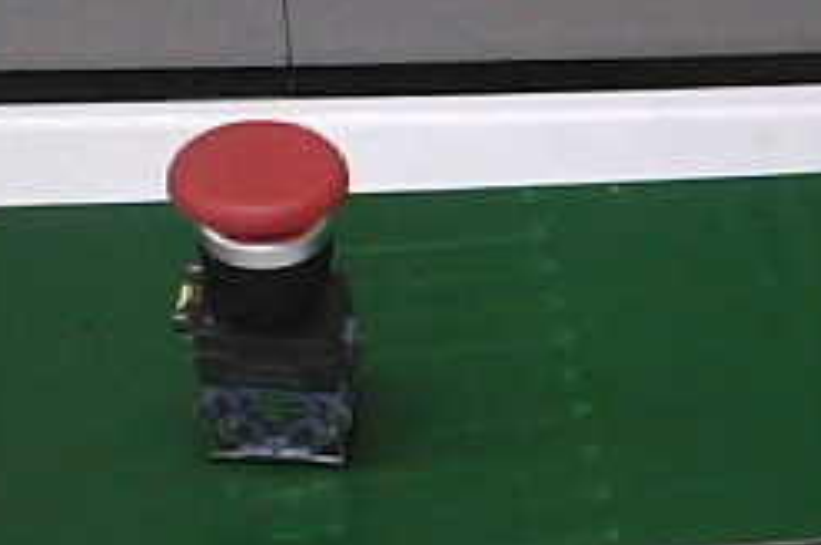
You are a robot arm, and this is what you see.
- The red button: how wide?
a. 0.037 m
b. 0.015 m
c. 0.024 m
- a. 0.037 m
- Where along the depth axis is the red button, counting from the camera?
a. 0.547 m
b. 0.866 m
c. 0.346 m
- c. 0.346 m
